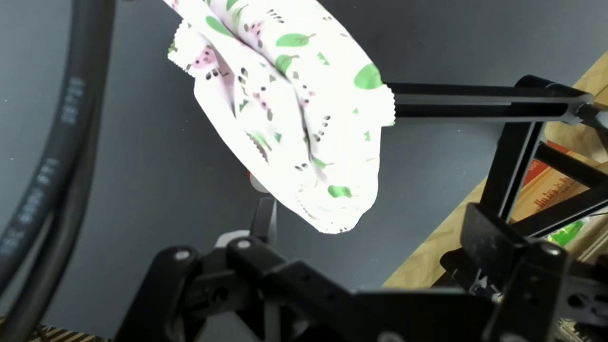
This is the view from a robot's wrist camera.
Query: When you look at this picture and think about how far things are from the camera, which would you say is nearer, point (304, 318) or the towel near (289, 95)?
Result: point (304, 318)
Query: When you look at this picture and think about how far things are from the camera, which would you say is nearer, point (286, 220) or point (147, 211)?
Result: point (147, 211)
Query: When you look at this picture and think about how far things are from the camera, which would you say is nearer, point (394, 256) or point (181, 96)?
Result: point (181, 96)
